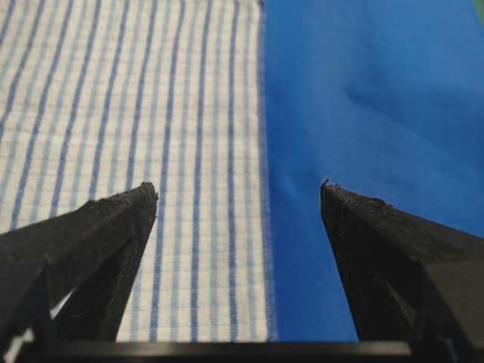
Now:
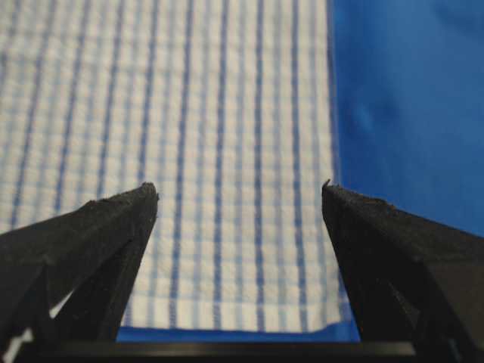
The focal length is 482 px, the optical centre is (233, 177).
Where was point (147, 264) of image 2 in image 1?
hidden
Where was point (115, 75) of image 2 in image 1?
[62, 157]
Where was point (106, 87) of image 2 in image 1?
[53, 168]
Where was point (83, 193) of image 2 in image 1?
hidden
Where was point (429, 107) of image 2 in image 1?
[350, 176]
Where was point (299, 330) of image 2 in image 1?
out of view
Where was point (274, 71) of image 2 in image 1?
[210, 149]
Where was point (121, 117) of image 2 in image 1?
[67, 195]
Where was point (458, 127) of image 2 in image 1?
[377, 193]
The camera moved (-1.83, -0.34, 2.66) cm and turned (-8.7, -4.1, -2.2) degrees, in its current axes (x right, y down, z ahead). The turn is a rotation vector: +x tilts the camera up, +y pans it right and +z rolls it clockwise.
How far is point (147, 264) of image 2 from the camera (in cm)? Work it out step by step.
Same point in image 1: hidden, so can't triangulate
Depth by eye ≈ 29.0 cm
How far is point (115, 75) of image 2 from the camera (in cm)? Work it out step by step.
Same point in image 1: (62, 157)
Lens distortion: small
Without the rotation = (62, 157) rotated by (8.7, 4.1, 2.2) degrees = (99, 78)
Disparity in x = 99 - 115 = -16 px
Pixels from centre = 99 - 233 = -134 px
Depth = (focal length · move right - pixels from centre · move ahead) / disparity = (482 · (-1.83) - (-134) · 2.66) / (-16) = (-882.06 - (-356.44)) / (-16) = -525.62 / (-16) = 32.9 cm
